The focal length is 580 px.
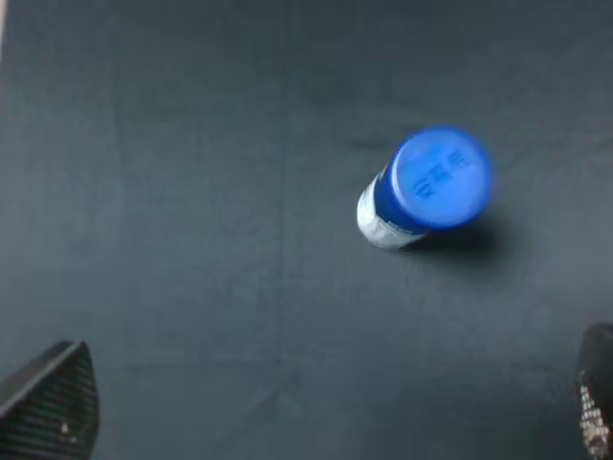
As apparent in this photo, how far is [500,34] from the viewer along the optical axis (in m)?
0.455

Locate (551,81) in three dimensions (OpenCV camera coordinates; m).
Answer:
(0.188, -0.111, 0.451)

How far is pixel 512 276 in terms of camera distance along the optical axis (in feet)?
1.428

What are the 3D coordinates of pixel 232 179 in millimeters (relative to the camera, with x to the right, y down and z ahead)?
(-56, -36, 441)

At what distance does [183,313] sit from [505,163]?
266 mm

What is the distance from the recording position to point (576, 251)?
438 mm

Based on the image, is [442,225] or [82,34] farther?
[82,34]

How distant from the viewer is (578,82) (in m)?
0.451

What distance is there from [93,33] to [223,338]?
0.833 feet

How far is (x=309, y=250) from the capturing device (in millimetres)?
436

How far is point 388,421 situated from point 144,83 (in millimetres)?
311

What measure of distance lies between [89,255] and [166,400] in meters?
0.120

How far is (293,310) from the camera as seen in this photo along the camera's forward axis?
43.2cm

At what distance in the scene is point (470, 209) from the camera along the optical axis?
275mm

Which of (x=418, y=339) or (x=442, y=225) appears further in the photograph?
(x=418, y=339)

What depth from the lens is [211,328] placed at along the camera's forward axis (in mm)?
430

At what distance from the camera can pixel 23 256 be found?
433 mm

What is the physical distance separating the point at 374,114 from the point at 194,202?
15.3cm

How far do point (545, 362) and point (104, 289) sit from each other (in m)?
0.328

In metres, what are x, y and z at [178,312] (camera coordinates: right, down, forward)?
(-0.094, 0.063, 0.431)

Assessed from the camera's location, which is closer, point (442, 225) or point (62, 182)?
point (442, 225)
